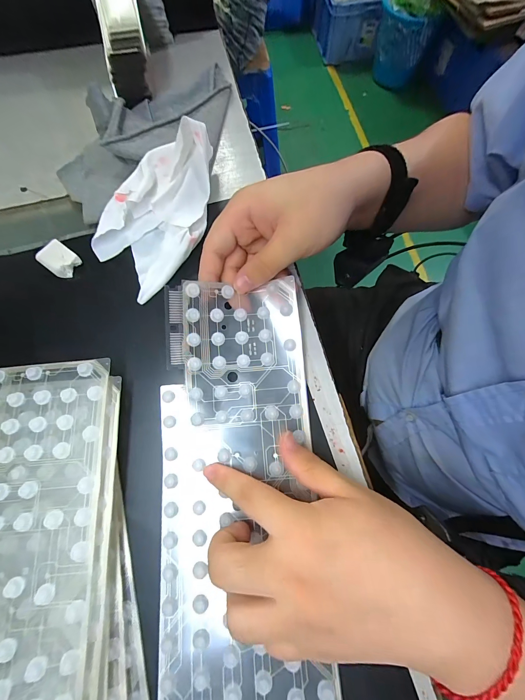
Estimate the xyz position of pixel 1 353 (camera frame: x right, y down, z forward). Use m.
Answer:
(-0.377, 0.006, 0.426)

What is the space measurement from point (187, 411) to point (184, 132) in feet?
0.77

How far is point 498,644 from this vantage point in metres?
0.14

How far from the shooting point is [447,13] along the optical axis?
57.80 inches

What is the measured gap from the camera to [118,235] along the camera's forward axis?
27.1cm

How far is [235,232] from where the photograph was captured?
217 millimetres

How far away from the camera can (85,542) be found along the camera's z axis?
0.19m

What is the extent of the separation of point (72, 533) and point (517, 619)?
250 mm

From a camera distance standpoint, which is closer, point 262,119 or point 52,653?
point 52,653

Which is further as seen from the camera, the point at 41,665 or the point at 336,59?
the point at 336,59

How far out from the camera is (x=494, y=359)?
22.0 cm

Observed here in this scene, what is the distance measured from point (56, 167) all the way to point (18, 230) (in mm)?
81

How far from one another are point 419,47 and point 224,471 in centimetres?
233.9

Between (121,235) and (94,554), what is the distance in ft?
0.83

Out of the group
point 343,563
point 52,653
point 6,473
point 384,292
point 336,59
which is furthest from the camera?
point 336,59

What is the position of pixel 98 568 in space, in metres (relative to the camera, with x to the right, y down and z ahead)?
(-0.105, 0.139, 0.188)

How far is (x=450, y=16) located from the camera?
148.5 cm

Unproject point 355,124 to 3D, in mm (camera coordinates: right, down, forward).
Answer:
(555, -1345, 1760)

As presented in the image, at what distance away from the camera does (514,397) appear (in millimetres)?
208

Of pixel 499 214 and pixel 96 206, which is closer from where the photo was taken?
pixel 499 214

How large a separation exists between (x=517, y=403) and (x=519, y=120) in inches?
7.82

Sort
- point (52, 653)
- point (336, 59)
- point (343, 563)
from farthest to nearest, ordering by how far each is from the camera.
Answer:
point (336, 59) > point (52, 653) > point (343, 563)

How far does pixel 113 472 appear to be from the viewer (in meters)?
0.21
